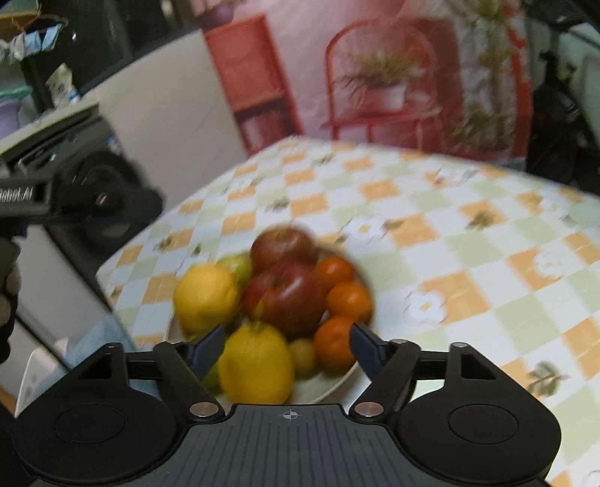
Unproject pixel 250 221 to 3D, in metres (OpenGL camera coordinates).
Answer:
(-0.056, 0.062, -0.420)

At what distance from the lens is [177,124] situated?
3.589 ft

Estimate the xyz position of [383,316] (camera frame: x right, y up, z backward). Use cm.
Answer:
(8.5, -4.9, -23.6)

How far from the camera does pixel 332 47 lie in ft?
2.233

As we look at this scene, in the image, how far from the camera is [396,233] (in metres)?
0.313

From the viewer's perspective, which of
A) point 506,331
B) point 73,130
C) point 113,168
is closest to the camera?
point 506,331

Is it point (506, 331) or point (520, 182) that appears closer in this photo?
point (506, 331)

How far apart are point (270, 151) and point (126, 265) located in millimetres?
434

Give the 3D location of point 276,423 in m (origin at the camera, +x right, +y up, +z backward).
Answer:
(-0.002, -0.035, -0.053)

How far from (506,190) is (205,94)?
1.153 metres

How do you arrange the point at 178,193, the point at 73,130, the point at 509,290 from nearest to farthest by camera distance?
the point at 509,290, the point at 73,130, the point at 178,193

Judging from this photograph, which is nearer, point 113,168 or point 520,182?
point 520,182

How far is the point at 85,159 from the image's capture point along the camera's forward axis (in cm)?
84.2

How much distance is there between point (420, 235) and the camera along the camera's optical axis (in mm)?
299

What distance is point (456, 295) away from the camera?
226mm

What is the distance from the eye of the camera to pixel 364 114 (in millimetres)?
834

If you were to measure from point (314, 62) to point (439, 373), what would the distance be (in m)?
0.925

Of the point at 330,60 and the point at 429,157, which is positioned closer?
the point at 429,157

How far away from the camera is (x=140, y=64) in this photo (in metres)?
0.886

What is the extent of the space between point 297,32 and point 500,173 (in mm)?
711

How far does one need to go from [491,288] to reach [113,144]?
1463 millimetres

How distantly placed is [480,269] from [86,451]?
313 millimetres

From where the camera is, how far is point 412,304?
23.5 cm
